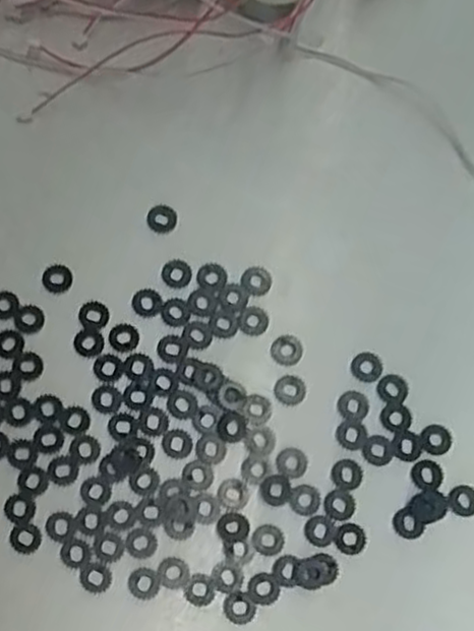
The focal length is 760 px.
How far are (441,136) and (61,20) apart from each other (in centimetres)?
14.9

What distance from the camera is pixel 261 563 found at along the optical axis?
24.5cm

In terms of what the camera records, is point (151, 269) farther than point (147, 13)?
No

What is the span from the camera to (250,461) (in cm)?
25.7

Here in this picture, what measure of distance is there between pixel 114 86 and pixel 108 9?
3.0 centimetres

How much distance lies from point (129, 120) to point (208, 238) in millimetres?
55

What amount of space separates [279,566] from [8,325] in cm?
12.5

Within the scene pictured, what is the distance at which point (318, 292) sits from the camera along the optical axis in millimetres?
280

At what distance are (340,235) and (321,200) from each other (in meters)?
0.01

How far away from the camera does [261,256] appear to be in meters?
0.28

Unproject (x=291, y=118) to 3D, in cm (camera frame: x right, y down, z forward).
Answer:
(1.8, -7.1, 30.5)

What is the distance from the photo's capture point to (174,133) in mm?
295

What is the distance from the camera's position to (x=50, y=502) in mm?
242

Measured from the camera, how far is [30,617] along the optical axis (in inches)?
8.98

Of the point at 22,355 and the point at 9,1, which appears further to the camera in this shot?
the point at 9,1

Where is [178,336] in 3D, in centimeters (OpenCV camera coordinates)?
(-2.1, 0.8, 26.8)

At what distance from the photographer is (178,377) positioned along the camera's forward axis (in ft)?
0.86

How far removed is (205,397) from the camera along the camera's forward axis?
261 millimetres

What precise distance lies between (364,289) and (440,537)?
0.09 meters

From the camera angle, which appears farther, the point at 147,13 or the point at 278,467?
the point at 147,13

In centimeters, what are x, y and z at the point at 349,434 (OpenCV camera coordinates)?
(3.8, 4.2, 26.6)
